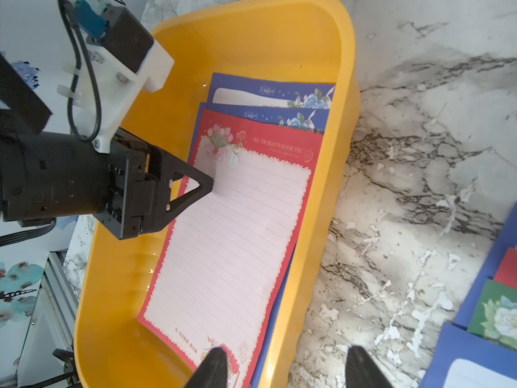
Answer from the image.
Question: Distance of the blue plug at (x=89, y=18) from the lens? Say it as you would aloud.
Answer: Fifteen centimetres.

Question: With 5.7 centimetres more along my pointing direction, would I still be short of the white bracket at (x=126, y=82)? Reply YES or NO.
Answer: YES.

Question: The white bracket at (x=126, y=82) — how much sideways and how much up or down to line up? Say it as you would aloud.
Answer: Ten centimetres left, nine centimetres up.

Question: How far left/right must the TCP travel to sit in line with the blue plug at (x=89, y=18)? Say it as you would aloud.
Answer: Eleven centimetres left.

